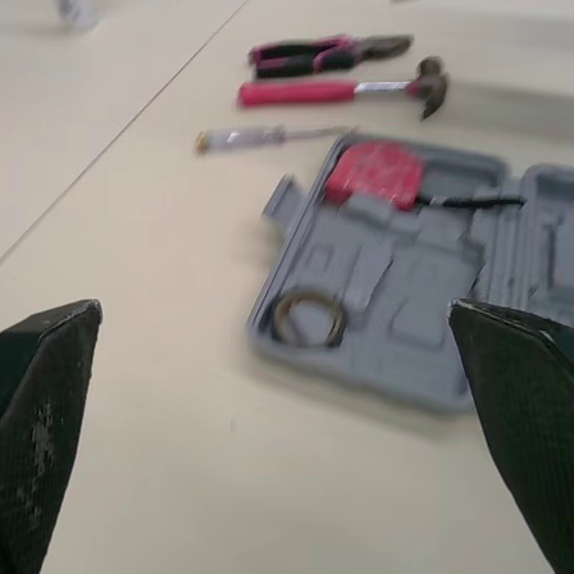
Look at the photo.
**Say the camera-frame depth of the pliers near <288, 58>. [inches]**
18.7

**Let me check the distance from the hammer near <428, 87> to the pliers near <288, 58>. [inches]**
5.3

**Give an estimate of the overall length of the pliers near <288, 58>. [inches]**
6.1

